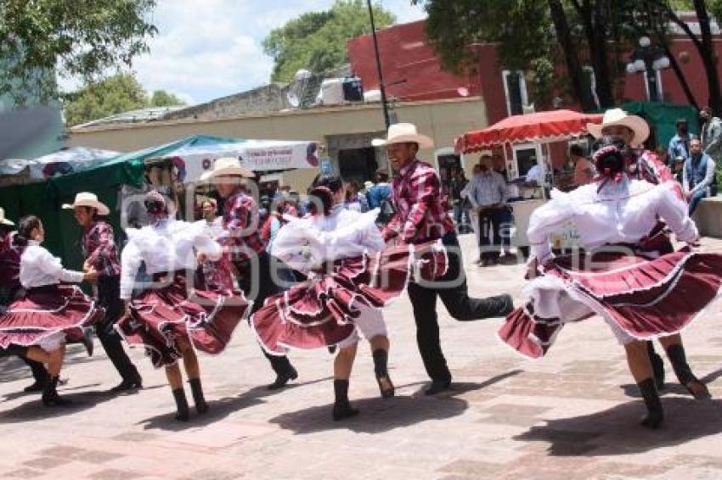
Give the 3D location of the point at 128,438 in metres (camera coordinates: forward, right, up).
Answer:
(7.41, -1.58, -1.35)

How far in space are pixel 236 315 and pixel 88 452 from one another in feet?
5.25

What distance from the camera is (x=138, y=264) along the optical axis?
7.86 meters

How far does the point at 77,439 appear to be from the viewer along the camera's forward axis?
7.62 m

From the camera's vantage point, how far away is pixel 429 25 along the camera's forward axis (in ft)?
93.1

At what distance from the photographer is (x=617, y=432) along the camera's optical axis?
18.8ft

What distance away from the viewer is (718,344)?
7652 mm

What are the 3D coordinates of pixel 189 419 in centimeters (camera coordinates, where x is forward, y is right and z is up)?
(783, -123, -129)

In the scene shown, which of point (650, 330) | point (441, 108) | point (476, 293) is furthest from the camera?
point (441, 108)

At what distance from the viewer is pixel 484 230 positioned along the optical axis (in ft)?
57.4

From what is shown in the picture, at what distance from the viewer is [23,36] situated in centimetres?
1333

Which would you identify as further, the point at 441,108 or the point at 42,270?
the point at 441,108

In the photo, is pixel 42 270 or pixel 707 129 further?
pixel 707 129

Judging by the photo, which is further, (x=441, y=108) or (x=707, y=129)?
(x=441, y=108)

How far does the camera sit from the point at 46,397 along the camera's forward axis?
9367 millimetres

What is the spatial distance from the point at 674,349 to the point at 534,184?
11908 millimetres

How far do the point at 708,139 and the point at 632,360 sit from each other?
13.3 meters

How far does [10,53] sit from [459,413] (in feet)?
31.6

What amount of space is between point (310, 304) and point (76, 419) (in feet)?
8.89

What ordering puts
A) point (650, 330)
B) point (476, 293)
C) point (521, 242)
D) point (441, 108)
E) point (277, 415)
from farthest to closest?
point (441, 108)
point (521, 242)
point (476, 293)
point (277, 415)
point (650, 330)

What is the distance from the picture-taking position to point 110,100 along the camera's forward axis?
252 ft

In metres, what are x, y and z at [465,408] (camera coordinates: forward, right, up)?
(6.85, 0.66, -1.06)

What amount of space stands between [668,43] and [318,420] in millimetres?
25509
